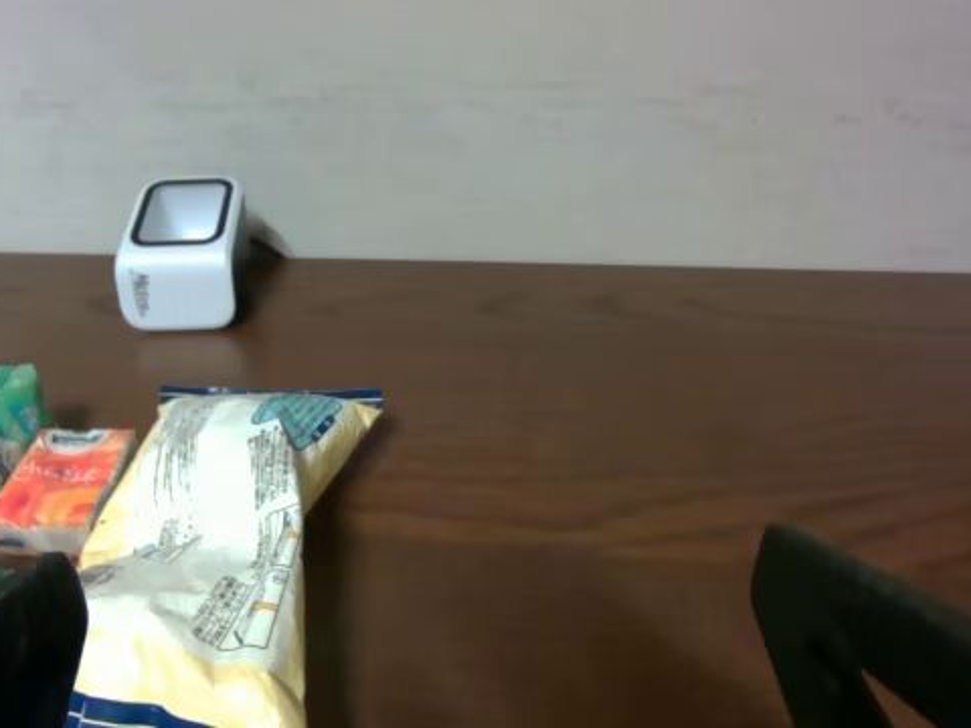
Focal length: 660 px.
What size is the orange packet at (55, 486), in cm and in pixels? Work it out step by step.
Physical size: about 7.0 cm
Edge pixels: (21, 553), (85, 432)
Apparent size = sqrt((85 - 21)^2 + (553 - 432)^2) = 137 px
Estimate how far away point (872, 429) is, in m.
0.386
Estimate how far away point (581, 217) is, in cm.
58.1
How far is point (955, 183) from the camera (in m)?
0.535
